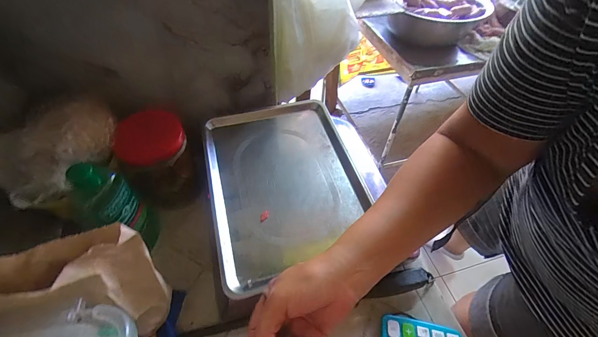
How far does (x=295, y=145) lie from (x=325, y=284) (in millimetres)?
284

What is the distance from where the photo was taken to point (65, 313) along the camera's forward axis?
26.9 centimetres

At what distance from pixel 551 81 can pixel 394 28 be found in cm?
83.8

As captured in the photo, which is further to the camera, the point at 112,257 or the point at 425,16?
the point at 425,16

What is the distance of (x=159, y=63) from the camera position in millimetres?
482

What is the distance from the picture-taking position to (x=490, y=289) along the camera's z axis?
1.887 feet

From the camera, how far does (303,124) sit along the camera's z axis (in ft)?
1.73

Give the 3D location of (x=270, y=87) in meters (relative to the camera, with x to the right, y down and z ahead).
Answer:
(-0.055, -0.154, 0.536)

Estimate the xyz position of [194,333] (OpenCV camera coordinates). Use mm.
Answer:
(-153, 241, 410)

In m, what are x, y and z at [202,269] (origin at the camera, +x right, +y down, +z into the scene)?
(-0.164, 0.172, 0.476)

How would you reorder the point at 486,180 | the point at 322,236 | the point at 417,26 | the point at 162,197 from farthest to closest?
the point at 417,26 → the point at 162,197 → the point at 322,236 → the point at 486,180

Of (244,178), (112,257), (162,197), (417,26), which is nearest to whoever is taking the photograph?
(112,257)

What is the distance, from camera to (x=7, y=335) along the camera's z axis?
0.847ft

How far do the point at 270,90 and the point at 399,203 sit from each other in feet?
1.14

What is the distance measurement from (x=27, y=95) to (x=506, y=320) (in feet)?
2.75

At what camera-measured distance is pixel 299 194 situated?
449 mm

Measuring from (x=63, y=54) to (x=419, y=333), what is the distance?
70.8 centimetres

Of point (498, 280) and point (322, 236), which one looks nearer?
point (322, 236)

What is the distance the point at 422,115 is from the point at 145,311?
2.03 meters

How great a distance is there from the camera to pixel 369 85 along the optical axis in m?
2.05

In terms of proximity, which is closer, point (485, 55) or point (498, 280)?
point (498, 280)

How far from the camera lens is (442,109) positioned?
6.535ft

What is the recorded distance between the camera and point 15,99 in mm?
392
